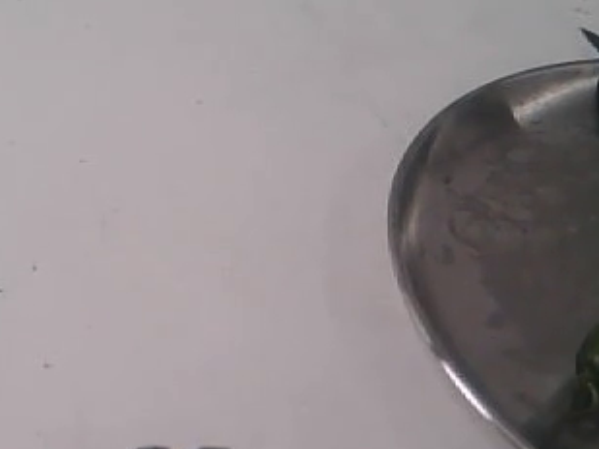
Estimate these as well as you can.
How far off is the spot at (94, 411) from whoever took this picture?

23.2 centimeters

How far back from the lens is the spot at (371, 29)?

42.0 centimeters

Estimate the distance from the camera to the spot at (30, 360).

24.1 centimeters

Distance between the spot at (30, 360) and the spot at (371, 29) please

23.6 centimeters

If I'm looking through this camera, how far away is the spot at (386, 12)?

43.5 centimeters

